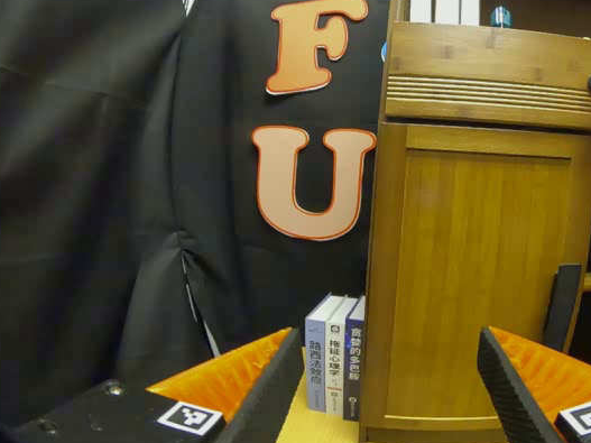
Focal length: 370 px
Which sits in front relative to the camera, the spot at pixel column 165, row 113 or the spot at pixel column 498, row 151? Answer in a sentence.

Between the spot at pixel column 165, row 113 and the spot at pixel column 498, row 151, the lens is nearest to the spot at pixel column 498, row 151.

how much behind the spot at pixel column 483, row 302 is the spot at pixel column 197, row 58
[inches] Answer in a sentence.

Relative to the spot at pixel column 483, row 302, the spot at pixel column 197, row 58 is further back by 20.5 in.

What's the z-distance of the spot at pixel column 566, row 276 from the camera in inches? Answer in a sentence.

In camera coordinates, the spot at pixel column 566, row 276 has a depth of 13.0 in.

